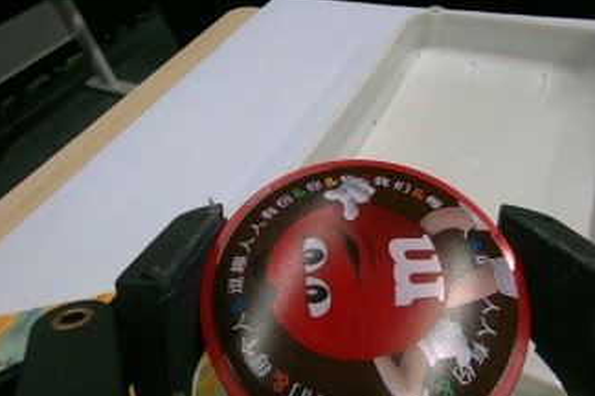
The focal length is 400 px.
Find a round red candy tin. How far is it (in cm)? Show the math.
Position in the image: (366, 316)
Endpoints: (204, 292), (524, 292)
Size in pixels = 524 - 204 = 320 px
Physical size ≈ 6.1 cm
Distance = focal length * physical size / size in pixels = 400 * 6.1 / 320 = 7.6 cm
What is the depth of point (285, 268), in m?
0.079
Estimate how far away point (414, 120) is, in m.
0.344
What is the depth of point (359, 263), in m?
0.079
